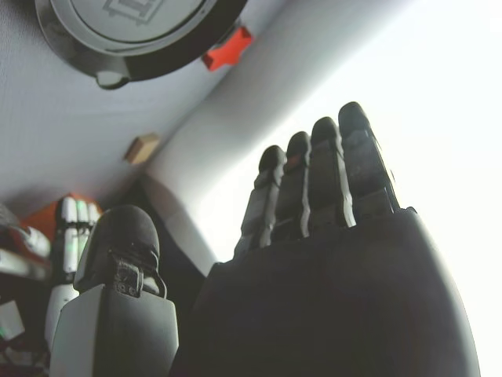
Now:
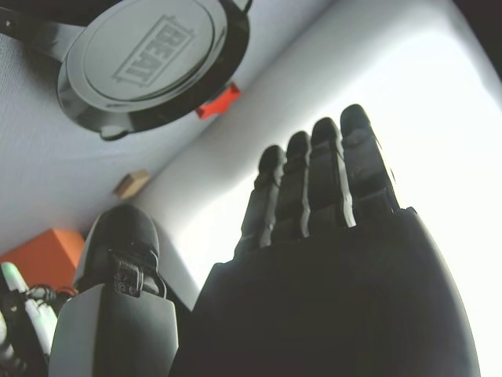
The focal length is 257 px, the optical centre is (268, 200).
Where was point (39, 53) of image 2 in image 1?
out of view
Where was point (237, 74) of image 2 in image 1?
[246, 12]
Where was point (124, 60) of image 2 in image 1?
out of view
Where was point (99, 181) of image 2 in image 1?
[107, 142]
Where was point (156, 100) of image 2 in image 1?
[157, 44]
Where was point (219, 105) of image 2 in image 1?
[229, 53]
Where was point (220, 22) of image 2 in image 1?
out of view
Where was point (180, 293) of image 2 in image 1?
[198, 261]
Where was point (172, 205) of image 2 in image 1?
[185, 172]
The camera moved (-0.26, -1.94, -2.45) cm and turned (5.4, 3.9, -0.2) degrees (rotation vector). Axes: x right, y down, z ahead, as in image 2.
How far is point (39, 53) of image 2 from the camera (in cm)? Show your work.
Same point in image 1: out of view, so can't triangulate
Estimated depth ≈ 15.2 cm
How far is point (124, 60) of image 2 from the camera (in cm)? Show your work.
Same point in image 1: out of view, so can't triangulate
Estimated depth ≈ 19.6 cm
